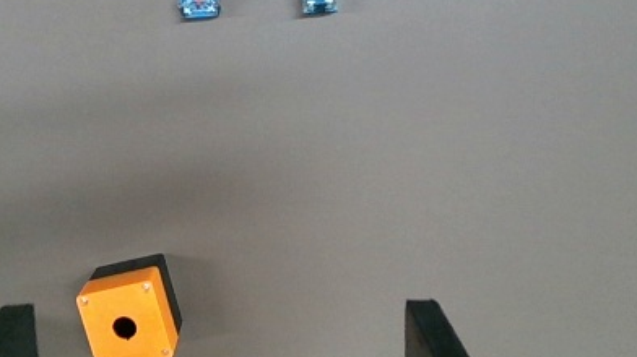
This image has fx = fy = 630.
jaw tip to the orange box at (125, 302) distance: 17 inches.
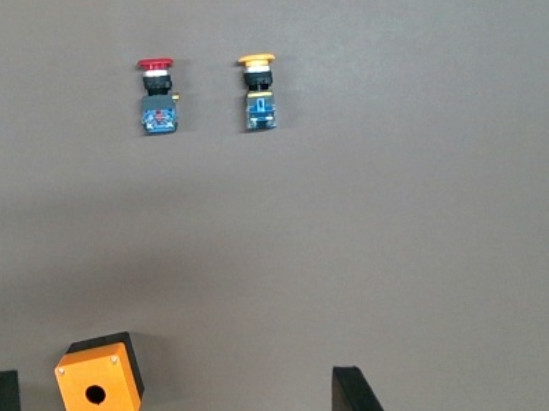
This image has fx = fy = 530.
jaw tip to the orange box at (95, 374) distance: 17 inches.
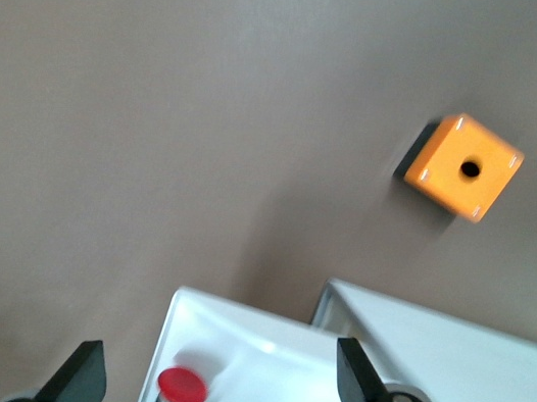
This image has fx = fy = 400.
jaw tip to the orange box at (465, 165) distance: 13 inches.
